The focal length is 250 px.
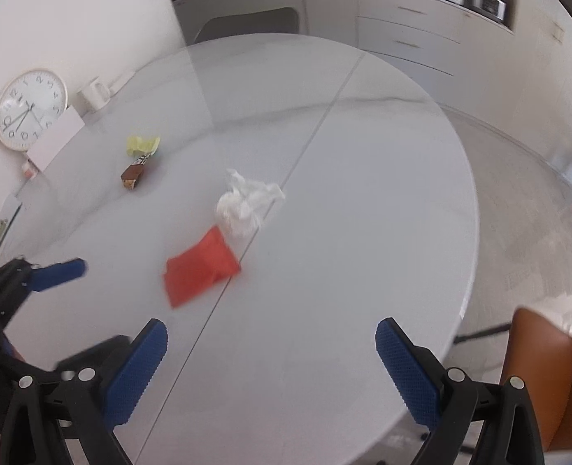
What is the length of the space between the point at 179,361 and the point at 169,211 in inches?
7.06

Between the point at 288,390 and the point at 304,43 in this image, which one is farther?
the point at 304,43

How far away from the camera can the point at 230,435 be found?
0.161 m

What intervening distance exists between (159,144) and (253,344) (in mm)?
351

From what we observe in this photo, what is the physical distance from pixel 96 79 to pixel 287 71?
1.846 feet

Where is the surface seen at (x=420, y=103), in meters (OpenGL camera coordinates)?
(0.252, 0.242, -0.381)

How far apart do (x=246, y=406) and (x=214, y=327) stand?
0.257 feet

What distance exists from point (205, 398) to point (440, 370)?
0.639 ft

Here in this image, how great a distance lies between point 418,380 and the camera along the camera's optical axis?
0.224 ft

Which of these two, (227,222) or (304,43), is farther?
(304,43)

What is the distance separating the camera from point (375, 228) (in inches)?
10.00

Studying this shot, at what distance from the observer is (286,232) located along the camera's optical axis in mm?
261

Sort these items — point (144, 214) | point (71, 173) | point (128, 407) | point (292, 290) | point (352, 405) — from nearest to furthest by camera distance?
point (128, 407) → point (352, 405) → point (292, 290) → point (144, 214) → point (71, 173)

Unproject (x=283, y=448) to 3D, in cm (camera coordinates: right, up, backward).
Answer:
(0.1, -17.7, -15.3)

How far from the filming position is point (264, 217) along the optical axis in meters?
0.269

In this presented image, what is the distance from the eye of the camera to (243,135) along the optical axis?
1.161ft

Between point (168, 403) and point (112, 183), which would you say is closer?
point (168, 403)

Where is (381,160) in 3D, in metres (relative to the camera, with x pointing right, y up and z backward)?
(0.125, 0.095, -0.305)

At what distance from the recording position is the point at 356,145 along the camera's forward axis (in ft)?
1.059

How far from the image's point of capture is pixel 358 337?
0.200 m

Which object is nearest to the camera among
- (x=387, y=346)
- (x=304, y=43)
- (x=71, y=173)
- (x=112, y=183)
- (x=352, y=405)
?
(x=387, y=346)

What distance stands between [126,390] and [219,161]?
30.9cm

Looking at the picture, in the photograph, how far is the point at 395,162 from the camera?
0.990 feet
